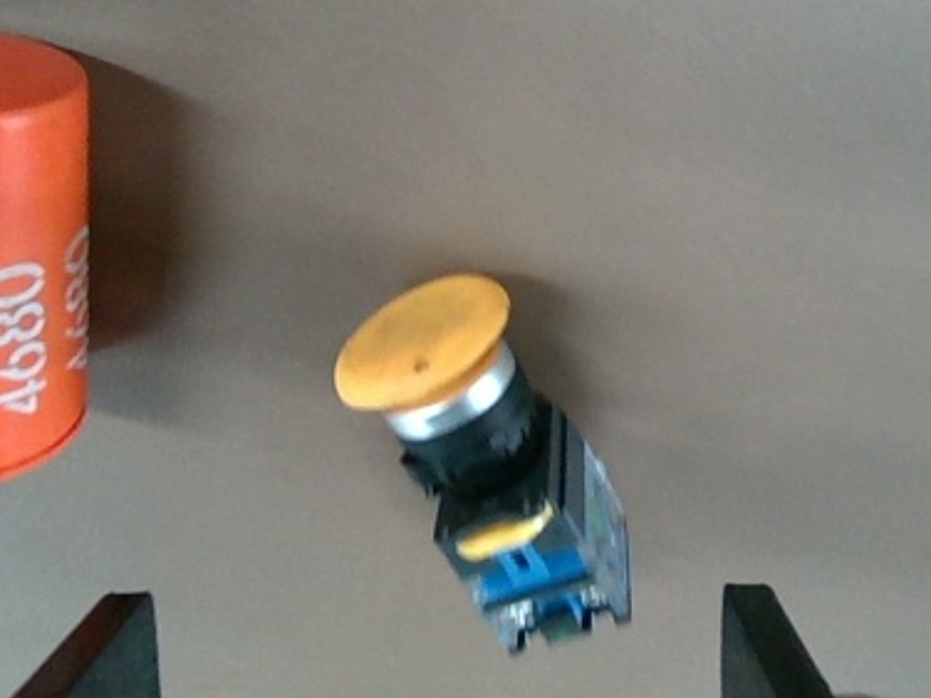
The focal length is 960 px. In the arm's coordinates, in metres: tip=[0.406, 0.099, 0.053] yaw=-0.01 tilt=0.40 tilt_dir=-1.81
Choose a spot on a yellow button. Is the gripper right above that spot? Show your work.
Yellow button: pixel (429, 342)
Where the gripper would land: (469, 474)
Offset right in the image ≈ -0.007 m
Offset up in the image ≈ 0.028 m
Image right, in the arm's axes = (cos(yaw), sin(yaw)) = (cos(-0.01), sin(-0.01)) = (1.000, -0.010)
Image up, in the arm's axes = (-sin(yaw), cos(yaw)) = (0.010, 1.000)
Move = offset right · image right + offset up · image up = -0.007 · (1.000, -0.010) + 0.028 · (0.010, 1.000) = (-0.007, 0.028) m
New position = tip + move = (0.406, 0.099) + (-0.007, 0.028) = (0.399, 0.127) m
Distance to move = √((-0.007)² + 0.028²) = 0.029 m
Lined up (within 0.02 m)? 0.029 ≥ 0.02, so no
